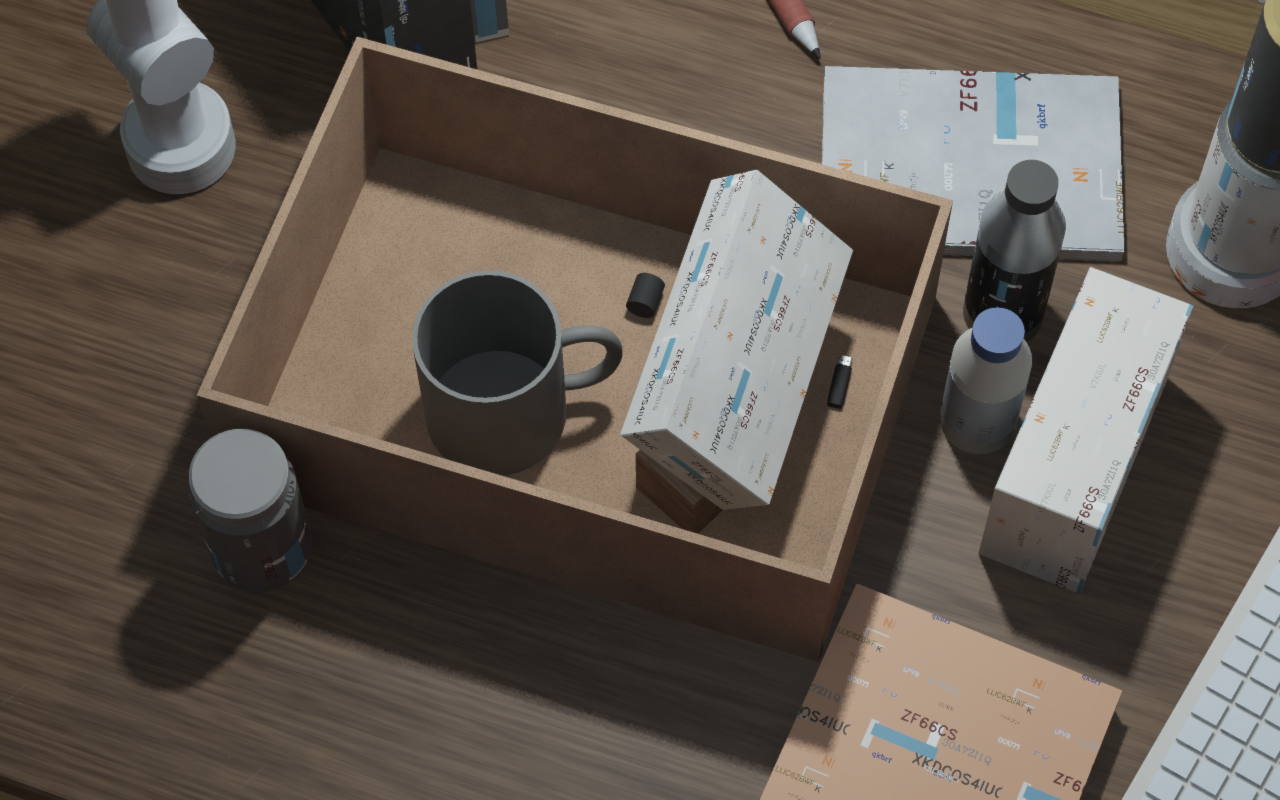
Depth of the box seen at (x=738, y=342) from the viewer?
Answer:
162 cm
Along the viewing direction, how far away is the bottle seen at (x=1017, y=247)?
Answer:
165 cm
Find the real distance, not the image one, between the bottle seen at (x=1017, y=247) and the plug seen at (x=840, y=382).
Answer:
15 cm
